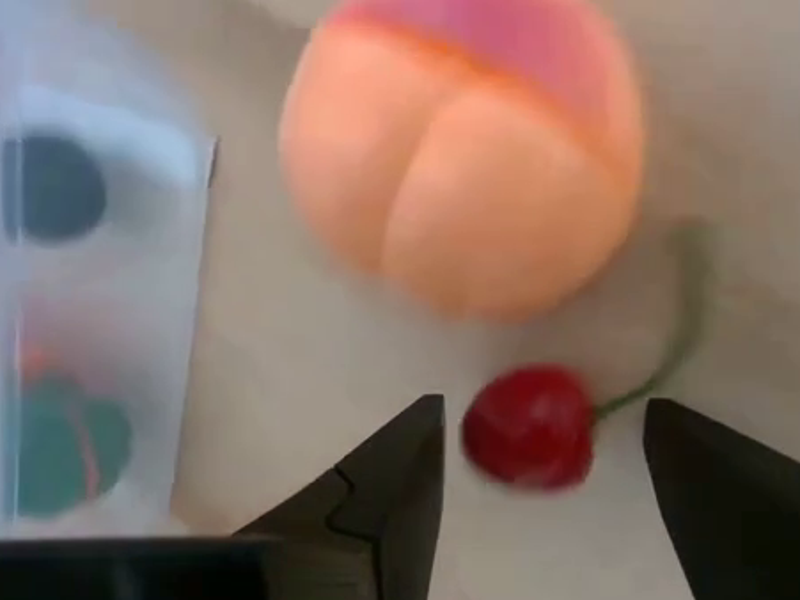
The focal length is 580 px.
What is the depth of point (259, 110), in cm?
13.0
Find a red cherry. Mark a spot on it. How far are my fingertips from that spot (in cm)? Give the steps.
Where the fingertips would meet: pixel (540, 423), depth: about 10.9 cm
Red cherry: pixel (527, 423), depth: about 10.7 cm
Forward = object depth - fingertip depth = 10.7 - 10.9 = -0.2 cm
Right of the fingertips: about -0.3 cm
Down from the fingertips: about 0.0 cm
Straight-line distance = sqrt(forward^2 + right^2 + down^2) = sqrt((-0.2)^2 + (-0.3)^2 + 0.0^2) = 0.4 cm
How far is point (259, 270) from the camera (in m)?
0.140
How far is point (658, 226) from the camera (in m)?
0.105
